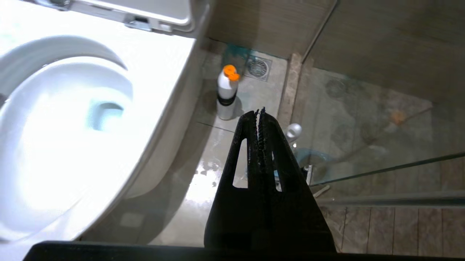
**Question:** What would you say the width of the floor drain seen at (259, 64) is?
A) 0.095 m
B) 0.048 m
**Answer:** A)

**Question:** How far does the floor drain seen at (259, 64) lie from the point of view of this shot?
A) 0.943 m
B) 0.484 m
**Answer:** A)

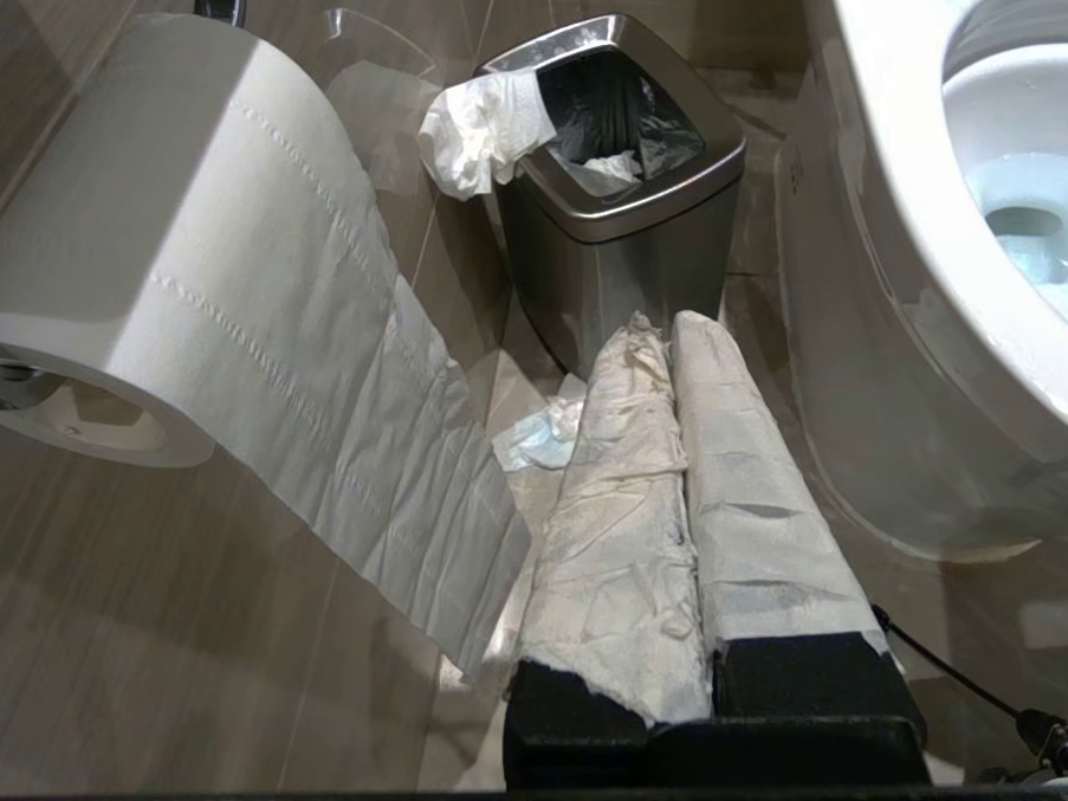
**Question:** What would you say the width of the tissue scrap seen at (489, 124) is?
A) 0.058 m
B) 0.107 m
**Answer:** B)

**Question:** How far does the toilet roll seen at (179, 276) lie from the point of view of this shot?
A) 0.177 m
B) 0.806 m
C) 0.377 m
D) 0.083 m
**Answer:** A)

